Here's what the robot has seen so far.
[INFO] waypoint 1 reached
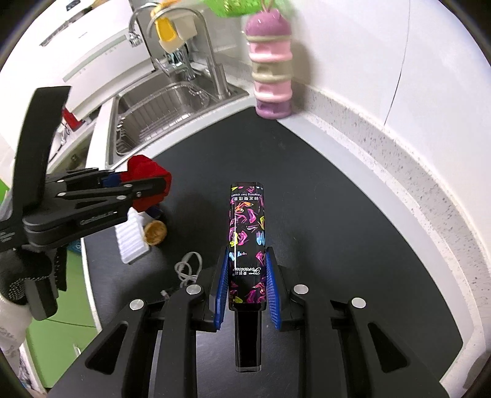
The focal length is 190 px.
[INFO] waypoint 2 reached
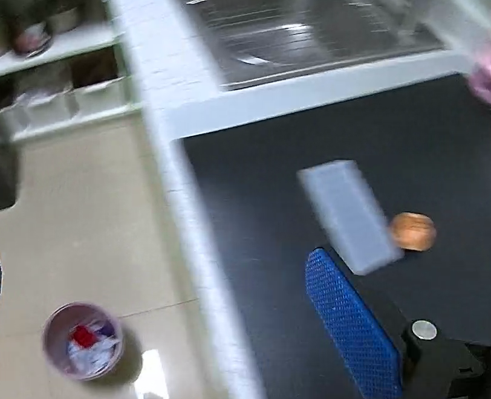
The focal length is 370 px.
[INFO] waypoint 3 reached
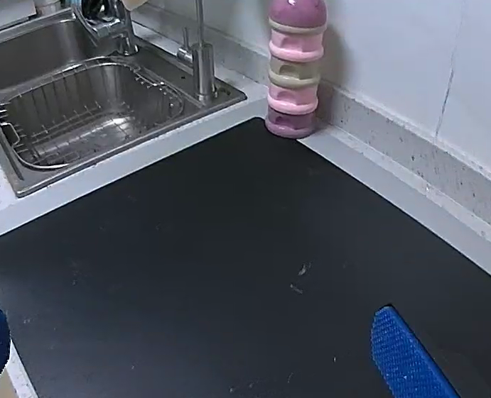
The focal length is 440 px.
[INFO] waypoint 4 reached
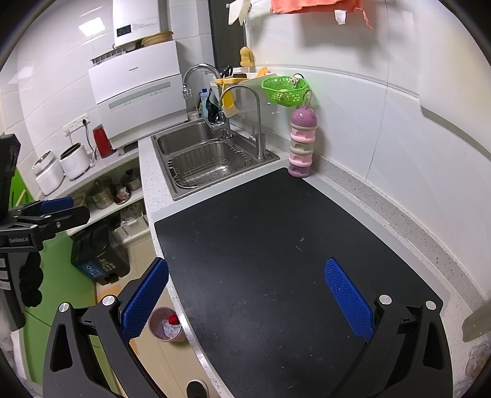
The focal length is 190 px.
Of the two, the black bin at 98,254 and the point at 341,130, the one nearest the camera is the point at 341,130.
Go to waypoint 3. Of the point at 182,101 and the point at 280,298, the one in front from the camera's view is the point at 280,298.
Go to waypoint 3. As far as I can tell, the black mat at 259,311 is 41.7 cm from the camera.
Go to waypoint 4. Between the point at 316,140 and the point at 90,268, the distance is 160.4 cm.
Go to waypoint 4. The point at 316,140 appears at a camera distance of 55.3 cm.
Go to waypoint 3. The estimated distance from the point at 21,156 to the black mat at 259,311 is 44.3 cm.
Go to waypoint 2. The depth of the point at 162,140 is 36.4 cm.
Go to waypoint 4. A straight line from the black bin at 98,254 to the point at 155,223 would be 97.6 cm long.
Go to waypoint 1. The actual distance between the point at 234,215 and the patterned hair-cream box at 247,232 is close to 1.4 cm.
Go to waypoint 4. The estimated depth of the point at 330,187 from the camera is 53.7 cm.
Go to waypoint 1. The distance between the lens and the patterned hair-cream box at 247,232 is 11.3 cm.
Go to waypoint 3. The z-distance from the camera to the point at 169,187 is 55.0 cm.
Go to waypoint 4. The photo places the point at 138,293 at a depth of 7.3 cm.
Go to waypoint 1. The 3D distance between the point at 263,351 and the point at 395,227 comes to 23.5 cm.
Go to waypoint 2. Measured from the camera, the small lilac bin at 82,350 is 91.0 cm away.
